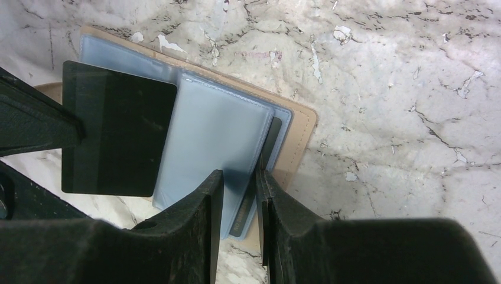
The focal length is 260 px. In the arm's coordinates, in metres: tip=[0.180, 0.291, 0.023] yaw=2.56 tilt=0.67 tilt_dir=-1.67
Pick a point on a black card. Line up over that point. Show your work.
Black card: at (120, 103)
Going straight down, the gripper lands at: (241, 174)
Error right in the image ≈ -0.064 m
Error up in the image ≈ 0.042 m
Image right, in the arm's axes = (cos(yaw), sin(yaw)) = (cos(2.56), sin(2.56)) = (-0.836, 0.549)
Image up, in the arm's axes = (-sin(yaw), cos(yaw)) = (-0.549, -0.836)
Move = error right · image right + error up · image up = -0.064 · (-0.836, 0.549) + 0.042 · (-0.549, -0.836) = (0.030, -0.070) m
Target = tip + move = (0.180, 0.291) + (0.030, -0.070) = (0.210, 0.221) m
Length of the move = √(0.030² + (-0.070)²) = 0.076 m
Lined up before the move (within 0.02 m)? 0.076 ≥ 0.02, so no
